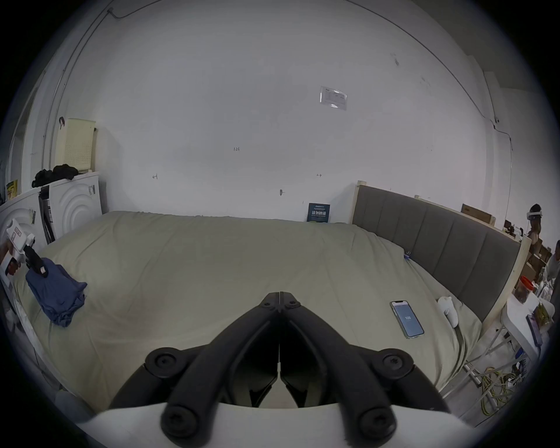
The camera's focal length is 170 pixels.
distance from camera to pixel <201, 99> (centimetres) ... 88.4
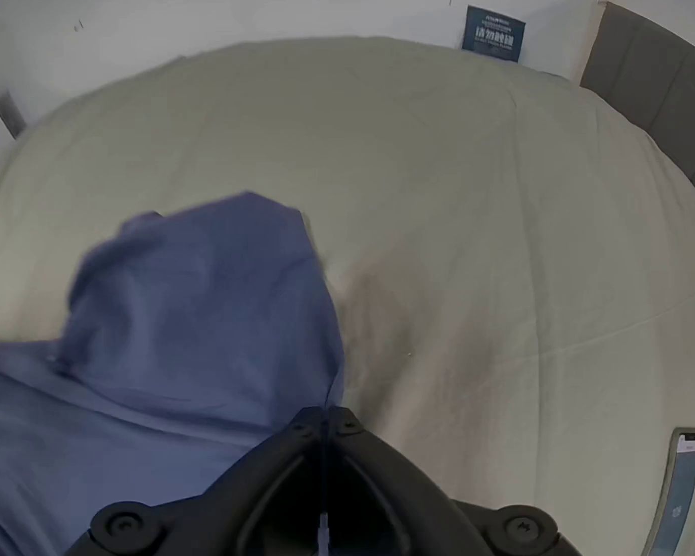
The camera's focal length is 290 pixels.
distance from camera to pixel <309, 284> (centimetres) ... 16.6
